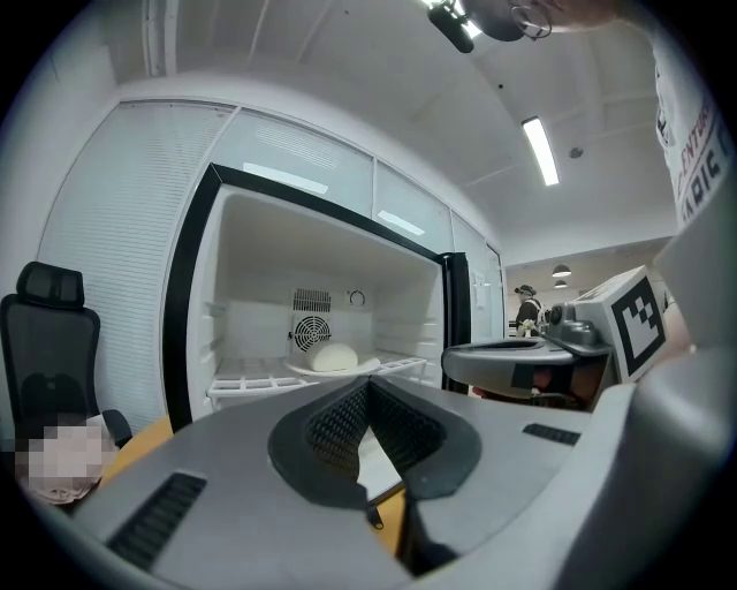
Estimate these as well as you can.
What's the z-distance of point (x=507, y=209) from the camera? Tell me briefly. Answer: Its depth is about 252.6 cm.
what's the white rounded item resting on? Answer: a plate on the wire shelf
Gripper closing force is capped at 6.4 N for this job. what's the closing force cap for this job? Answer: The closing force is capped at 6.4 N.
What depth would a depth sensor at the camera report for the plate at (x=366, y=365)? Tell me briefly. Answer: The depth is 25.1 cm.
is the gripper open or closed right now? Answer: partly open
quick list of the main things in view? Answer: open fridge, plate, white rounded item, office chair, gripper, fiducial marker, ceiling lights
